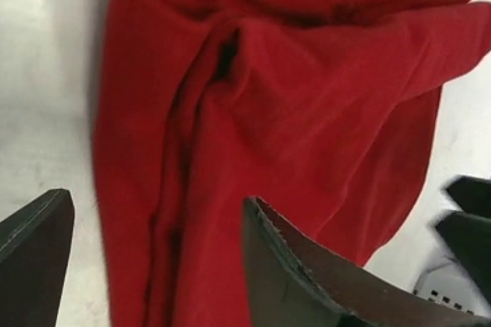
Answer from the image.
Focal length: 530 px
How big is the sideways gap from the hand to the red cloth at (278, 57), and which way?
Estimate: 44 millimetres right.
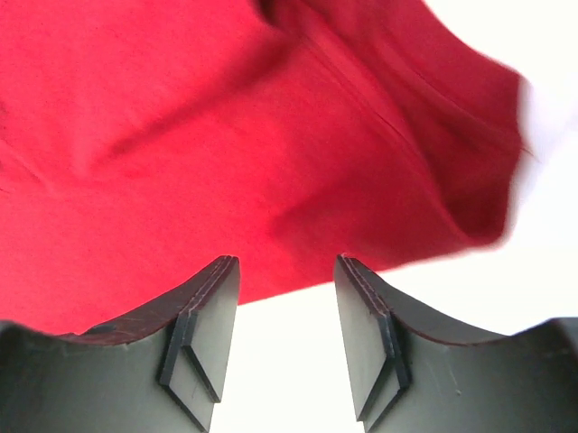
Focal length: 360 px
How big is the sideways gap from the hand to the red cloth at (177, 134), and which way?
Estimate: 50 millimetres left.
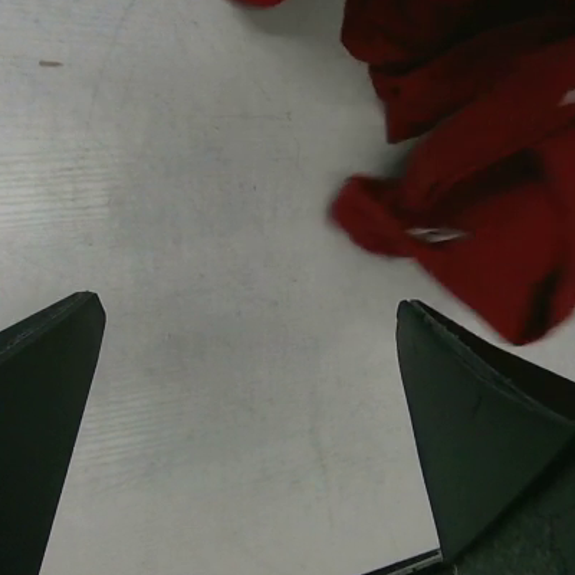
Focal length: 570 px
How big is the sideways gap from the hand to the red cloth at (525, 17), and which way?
Estimate: 163 millimetres right.
